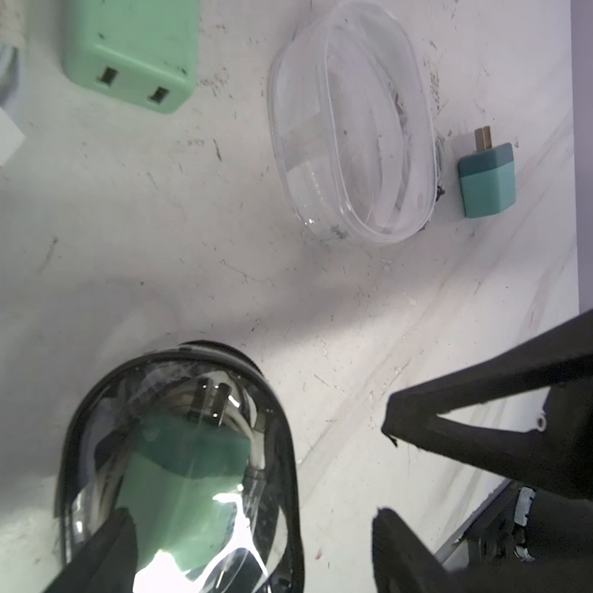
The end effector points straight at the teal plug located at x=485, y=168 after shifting 6.7 inches right and 2.3 inches up.
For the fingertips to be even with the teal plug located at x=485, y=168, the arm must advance 9.3 inches.
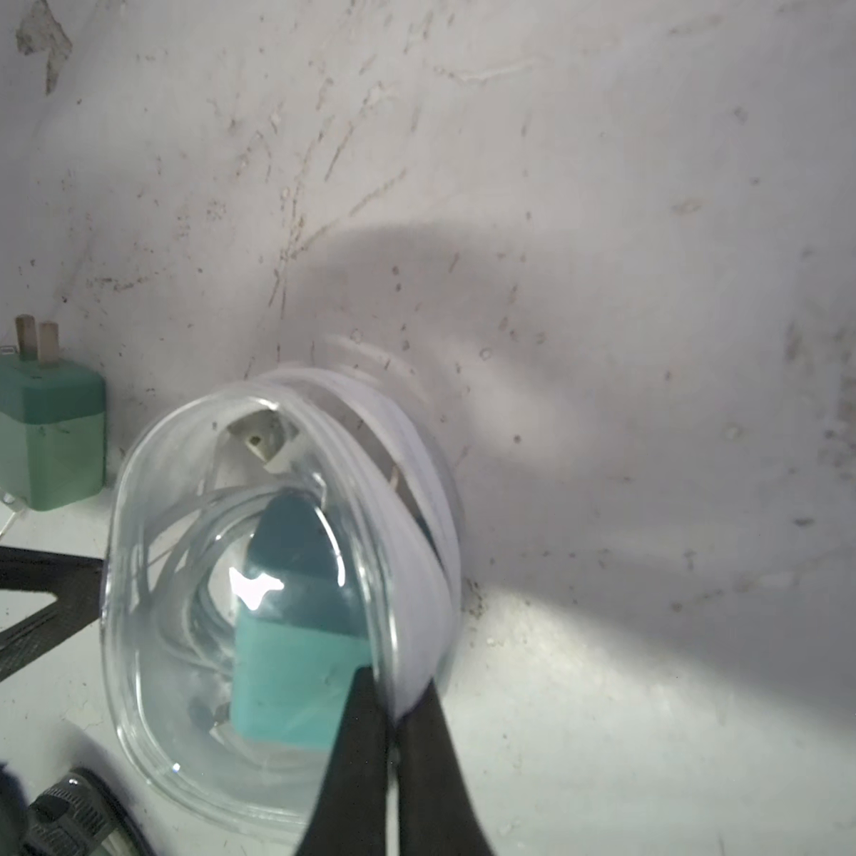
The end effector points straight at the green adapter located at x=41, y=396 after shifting 4.6 inches left and 0.9 inches up.
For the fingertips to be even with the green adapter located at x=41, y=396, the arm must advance 3.3 inches.
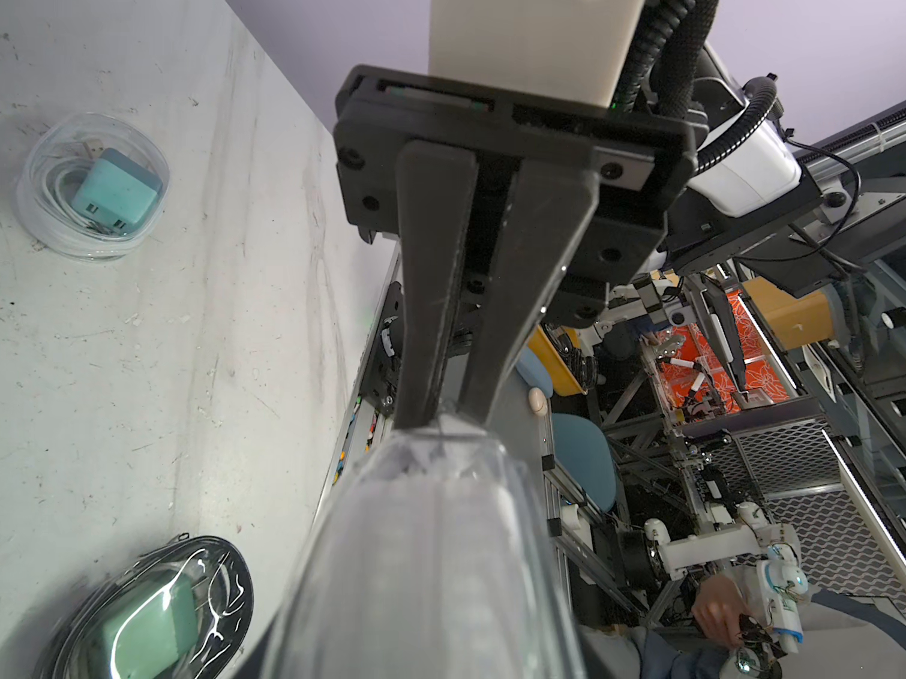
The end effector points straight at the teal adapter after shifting 8.7 inches left and 1.2 inches up.
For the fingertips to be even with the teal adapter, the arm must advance 9.2 inches.
